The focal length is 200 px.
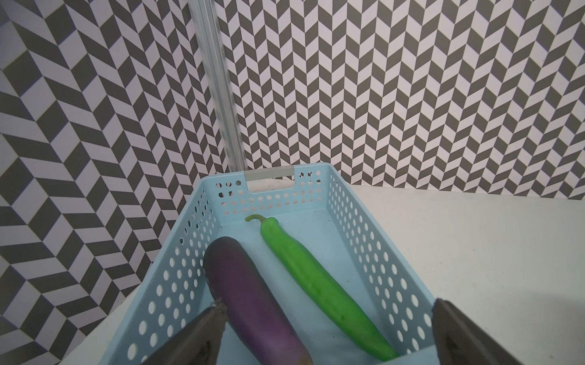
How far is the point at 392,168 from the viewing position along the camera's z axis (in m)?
0.457

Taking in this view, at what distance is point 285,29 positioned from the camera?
0.370 m

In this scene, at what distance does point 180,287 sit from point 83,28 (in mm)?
290

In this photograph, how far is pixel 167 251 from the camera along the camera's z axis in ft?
0.656

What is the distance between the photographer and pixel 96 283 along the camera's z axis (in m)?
0.259

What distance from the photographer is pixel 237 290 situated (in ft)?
0.665

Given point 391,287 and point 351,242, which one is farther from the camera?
point 351,242

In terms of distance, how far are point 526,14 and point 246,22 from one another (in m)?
0.445

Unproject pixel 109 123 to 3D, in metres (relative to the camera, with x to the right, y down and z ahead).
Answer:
(-0.240, -0.073, 0.260)

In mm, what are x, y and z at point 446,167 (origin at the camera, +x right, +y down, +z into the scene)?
(312, -34, 429)

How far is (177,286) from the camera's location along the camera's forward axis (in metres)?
0.208

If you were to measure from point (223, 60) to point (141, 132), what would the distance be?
21.3 centimetres

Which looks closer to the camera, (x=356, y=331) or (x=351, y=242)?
(x=356, y=331)

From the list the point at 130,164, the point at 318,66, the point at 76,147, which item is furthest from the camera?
the point at 318,66

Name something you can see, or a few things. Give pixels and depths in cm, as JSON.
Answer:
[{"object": "green pepper", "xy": [310, 277], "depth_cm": 23.4}, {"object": "eggplant", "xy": [250, 290], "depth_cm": 20.2}, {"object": "blue basket", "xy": [357, 246], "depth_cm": 26.2}]

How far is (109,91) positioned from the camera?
257 mm

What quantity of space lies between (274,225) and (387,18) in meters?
0.364

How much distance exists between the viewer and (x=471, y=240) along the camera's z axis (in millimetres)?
306
